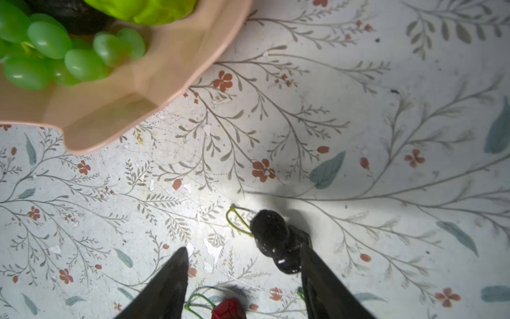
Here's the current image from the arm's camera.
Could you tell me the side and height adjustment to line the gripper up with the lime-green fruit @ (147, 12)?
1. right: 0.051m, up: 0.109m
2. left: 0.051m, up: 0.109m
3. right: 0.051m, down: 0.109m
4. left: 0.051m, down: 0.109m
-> 2
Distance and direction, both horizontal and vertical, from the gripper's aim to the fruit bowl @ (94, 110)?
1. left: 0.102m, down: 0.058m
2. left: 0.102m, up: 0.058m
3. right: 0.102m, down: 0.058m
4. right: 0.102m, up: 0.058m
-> 2
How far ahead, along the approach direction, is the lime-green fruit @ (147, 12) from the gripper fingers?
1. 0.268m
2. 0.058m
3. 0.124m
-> 2
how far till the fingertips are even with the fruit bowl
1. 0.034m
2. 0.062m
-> 2
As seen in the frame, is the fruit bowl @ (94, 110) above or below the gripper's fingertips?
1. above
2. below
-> 1
